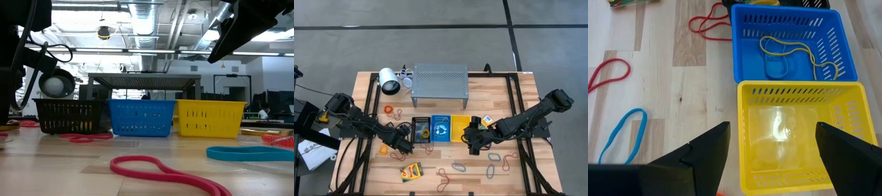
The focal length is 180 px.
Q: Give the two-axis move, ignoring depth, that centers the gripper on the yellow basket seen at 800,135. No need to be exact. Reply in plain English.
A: 5 cm to the right and 8 cm down in the gripper frame.
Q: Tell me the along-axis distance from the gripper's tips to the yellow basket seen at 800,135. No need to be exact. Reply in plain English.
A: 11 cm forward.
